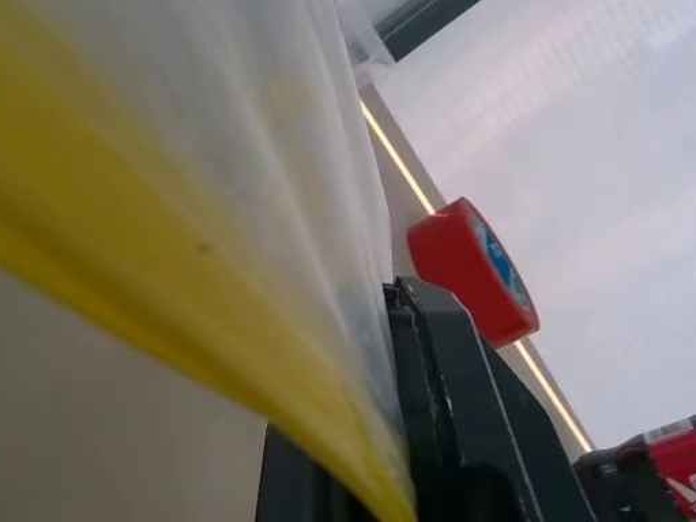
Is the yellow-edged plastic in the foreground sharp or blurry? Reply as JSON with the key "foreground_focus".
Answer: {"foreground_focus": "blurry"}
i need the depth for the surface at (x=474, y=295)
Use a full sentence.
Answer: The surface at (x=474, y=295) has a depth from the camera of 40.0 cm.
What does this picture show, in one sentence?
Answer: It is a tilted close-up of a clear plastic bag with a yellow edge beside a dark gripper jaw, with a red roll and a pale surface behind them.
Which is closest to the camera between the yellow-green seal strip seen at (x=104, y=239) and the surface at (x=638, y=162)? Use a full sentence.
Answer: Depth-wise, of the yellow-green seal strip seen at (x=104, y=239) and the surface at (x=638, y=162), the nearer is the yellow-green seal strip seen at (x=104, y=239).
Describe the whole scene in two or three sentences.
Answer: A translucent plastic bag with a yellow edge fills much of the left side, next to a dark gripper jaw that reaches up from the bottom. Beyond it, a red roll that looks like tape, with a blue label inside, rests on a pale surface near its light-coloured edge strip. A red and black object is partly visible at the lower right.
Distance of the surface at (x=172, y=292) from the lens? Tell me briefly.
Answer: The surface at (x=172, y=292) is at a depth of 6.7 cm.
